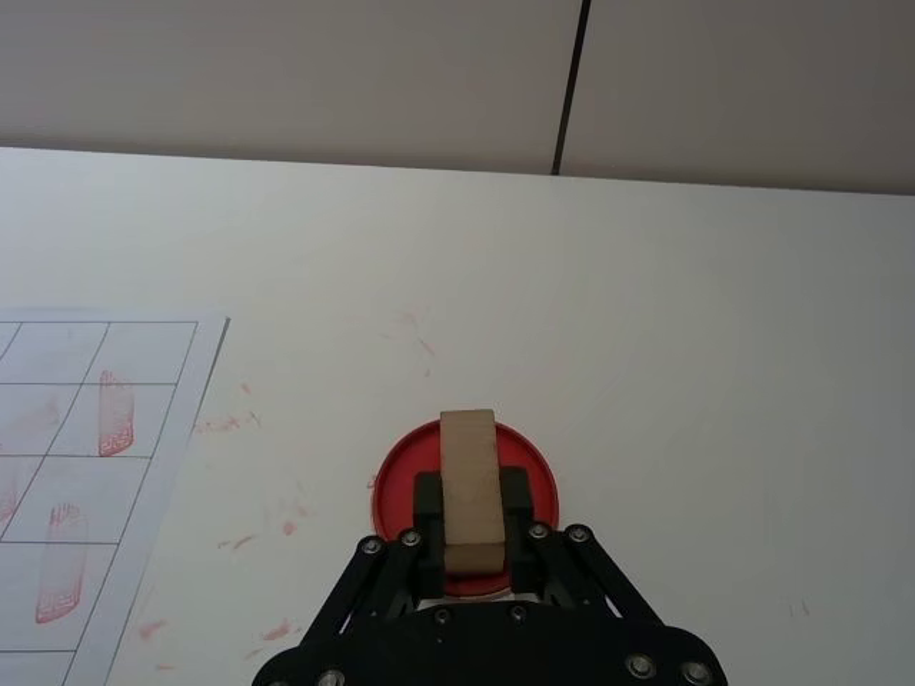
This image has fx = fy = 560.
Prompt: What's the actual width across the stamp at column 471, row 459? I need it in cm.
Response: Approx. 1.7 centimeters.

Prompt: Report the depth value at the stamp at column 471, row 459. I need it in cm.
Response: Approx. 16.9 centimeters.

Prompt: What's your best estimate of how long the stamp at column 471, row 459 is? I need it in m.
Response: Approx. 0.048 meters.

